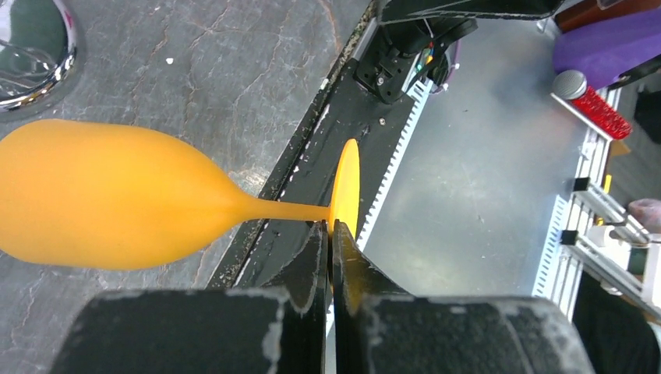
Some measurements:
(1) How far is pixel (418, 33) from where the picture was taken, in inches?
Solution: approximately 16.7in
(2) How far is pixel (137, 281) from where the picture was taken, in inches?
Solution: approximately 12.6in
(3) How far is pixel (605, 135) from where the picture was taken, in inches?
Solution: approximately 27.9in
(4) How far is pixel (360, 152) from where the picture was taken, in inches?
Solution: approximately 17.2in
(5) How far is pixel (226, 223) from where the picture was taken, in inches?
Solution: approximately 6.7in
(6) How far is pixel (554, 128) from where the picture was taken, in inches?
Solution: approximately 25.2in
